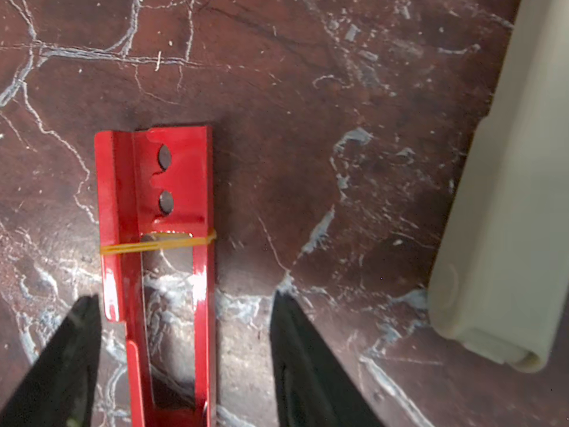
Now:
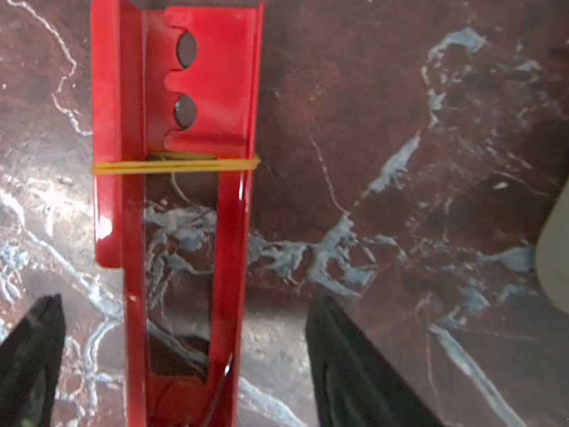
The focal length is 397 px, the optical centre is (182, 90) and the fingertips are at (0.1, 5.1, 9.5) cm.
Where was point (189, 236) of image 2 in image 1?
[176, 295]
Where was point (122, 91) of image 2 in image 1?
[118, 194]
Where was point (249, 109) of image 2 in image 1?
[207, 199]
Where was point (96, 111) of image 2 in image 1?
[101, 209]
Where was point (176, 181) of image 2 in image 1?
[164, 254]
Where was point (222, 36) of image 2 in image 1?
[187, 147]
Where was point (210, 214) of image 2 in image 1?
[189, 277]
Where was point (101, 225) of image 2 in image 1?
[110, 291]
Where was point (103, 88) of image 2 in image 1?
[105, 192]
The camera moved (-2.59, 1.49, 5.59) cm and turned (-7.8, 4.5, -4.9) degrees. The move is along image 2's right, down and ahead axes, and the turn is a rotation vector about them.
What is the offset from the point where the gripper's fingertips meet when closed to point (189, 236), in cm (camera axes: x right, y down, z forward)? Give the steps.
Match in image 1: (176, 295)
Lens distortion: small
With the camera's turn undone = (176, 295) rotated by (7.8, -4.5, 4.9) degrees = (132, 229)
Disparity in x = 132 − 189 = -57 px
Pixels from centre = 132 − 182 = -50 px
Depth = (focal length × move right − pixels from centre × move ahead) ÷ disparity = (397 × (-2.59) − (-50) × 5.59) ÷ (-57) = (-1028.23 − (-279.5)) ÷ (-57) = -748.73 ÷ (-57) = 13.1 cm
Right of the camera ≈ 0.2 cm
Down from the camera ≈ 4.5 cm
Offset = (right, down, depth) − fingertips = (0.2, 4.5, 13.1) − (0.1, 5.1, 9.5) = (0.1, -0.6, 3.6) cm
Between the fingers? no
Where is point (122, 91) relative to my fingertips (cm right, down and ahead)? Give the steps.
Match in image 1: (118, 194)
Lens distortion: small
With the camera's turn undone = (118, 194) rotated by (7.8, -4.5, 4.9) degrees = (81, 132)
Disparity in x = 81 − 122 = -41 px
Pixels from centre = 81 − 182 = -101 px
Depth = (focal length × move right − pixels from centre × move ahead) ÷ disparity = (397 × (-2.59) − (-101) × 5.59) ÷ (-41) = (-1028.23 − (-564.59)) ÷ (-41) = -463.64 ÷ (-41) = 11.3 cm
Right of the camera = (x − centre x) × depth ÷ focal length = (122 − 182) × 11.3 ÷ 397 = -1.7 cm
Down from the camera = (y − centre y) × depth ÷ focal length = (91 − 90) × 11.3 ÷ 397 = 0.0 cm
Offset = (right, down, depth) − fingertips = (-1.7, 0.0, 11.3) − (0.1, 5.1, 9.5) = (-1.8, -5.1, 1.8) cm
Between the fingers? no
